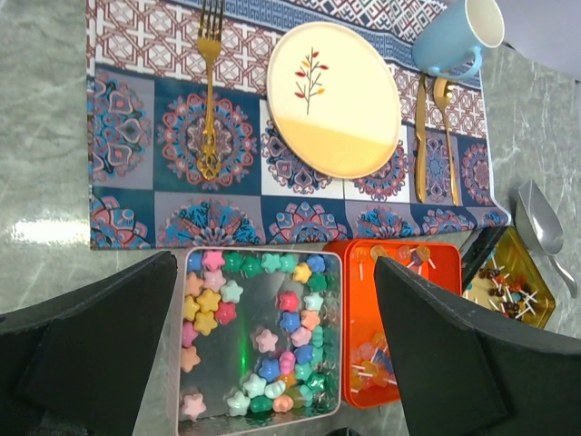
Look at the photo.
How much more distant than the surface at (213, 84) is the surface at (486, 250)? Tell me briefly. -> Approximately 11.7cm.
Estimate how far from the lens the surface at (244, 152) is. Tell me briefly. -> Somewhere near 40.6cm.
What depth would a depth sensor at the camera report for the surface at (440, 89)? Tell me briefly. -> Somewhere near 55.0cm.
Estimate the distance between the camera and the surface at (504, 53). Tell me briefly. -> The depth is 67.0cm.
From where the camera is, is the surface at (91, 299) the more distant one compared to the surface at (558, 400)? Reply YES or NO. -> YES
